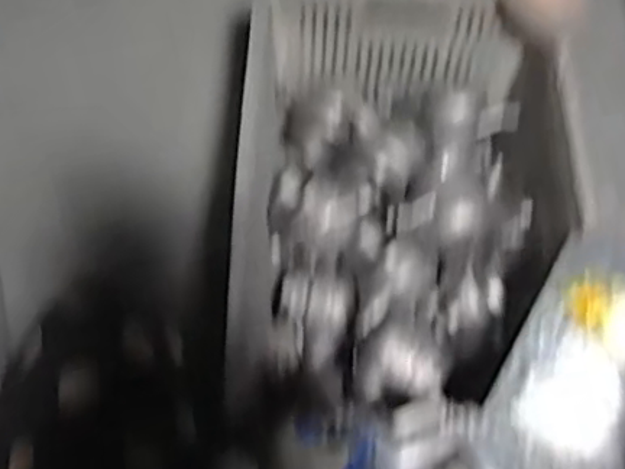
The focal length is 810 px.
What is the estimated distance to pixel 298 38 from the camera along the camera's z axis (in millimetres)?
920

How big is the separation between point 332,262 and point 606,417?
13.57 inches

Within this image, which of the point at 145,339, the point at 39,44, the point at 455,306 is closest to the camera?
the point at 145,339

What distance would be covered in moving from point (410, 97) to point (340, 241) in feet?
0.760

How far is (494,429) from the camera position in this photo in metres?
0.645

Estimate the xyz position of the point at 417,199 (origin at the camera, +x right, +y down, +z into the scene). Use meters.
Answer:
(0.108, -0.037, 0.836)

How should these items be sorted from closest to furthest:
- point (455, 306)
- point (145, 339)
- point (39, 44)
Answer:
point (145, 339)
point (455, 306)
point (39, 44)

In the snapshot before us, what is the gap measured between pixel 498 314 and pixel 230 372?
278mm

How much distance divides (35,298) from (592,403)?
0.629 meters

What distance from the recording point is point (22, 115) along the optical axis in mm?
1078

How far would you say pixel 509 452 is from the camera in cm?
63.9

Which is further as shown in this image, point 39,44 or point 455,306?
point 39,44

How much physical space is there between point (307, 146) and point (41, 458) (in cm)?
57.5

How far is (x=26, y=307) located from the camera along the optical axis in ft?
3.113

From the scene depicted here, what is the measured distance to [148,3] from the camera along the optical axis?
3.826ft

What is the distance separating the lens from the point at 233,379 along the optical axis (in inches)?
26.38

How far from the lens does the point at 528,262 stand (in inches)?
35.29

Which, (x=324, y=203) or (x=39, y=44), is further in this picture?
(x=39, y=44)

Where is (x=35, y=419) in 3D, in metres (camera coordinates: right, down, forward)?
(-0.163, 0.108, 0.474)

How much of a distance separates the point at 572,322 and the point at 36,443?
0.442 m

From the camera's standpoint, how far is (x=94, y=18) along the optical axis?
45.01 inches

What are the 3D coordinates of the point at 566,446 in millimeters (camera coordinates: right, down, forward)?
(199, 167, 639)
